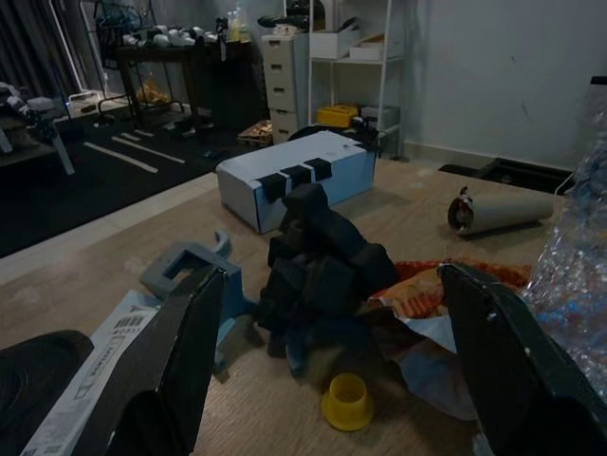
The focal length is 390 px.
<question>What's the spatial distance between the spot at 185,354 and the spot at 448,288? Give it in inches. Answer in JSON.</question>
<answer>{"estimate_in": 2.8}</answer>
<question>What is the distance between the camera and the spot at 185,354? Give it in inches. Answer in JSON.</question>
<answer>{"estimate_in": 3.0}</answer>
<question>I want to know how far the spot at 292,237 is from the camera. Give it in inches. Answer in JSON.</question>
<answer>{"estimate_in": 11.4}</answer>
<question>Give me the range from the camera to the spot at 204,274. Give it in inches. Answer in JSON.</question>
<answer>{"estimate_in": 3.8}</answer>
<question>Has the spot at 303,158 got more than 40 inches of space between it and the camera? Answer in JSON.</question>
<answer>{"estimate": false}</answer>
